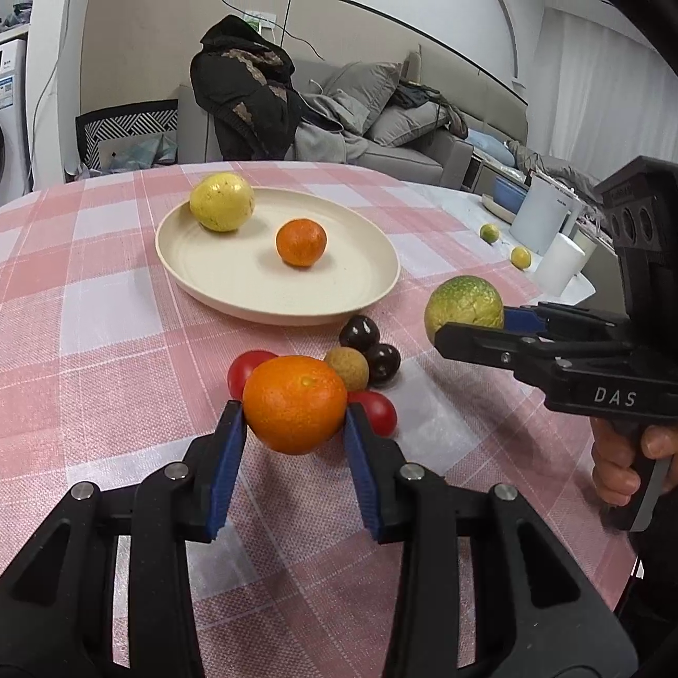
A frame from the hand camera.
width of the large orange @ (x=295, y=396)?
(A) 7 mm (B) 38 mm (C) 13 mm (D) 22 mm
(B) 38 mm
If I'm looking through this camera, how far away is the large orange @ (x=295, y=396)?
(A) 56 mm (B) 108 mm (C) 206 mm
(B) 108 mm
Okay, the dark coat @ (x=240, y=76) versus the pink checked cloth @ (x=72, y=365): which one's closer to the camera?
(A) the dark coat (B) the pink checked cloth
(B) the pink checked cloth
